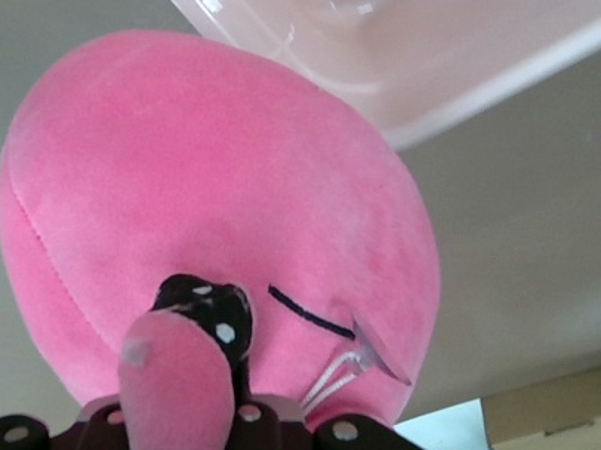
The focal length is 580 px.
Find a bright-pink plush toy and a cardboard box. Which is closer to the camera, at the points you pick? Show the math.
Bright-pink plush toy: at (165, 154), depth ≈ 16.3 cm
Cardboard box: at (585, 438), depth ≈ 58.3 cm
Comparison: 16.3 < 58.3
Closer to the camera: bright-pink plush toy
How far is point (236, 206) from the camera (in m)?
0.157
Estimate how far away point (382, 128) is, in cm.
32.0
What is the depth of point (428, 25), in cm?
37.7
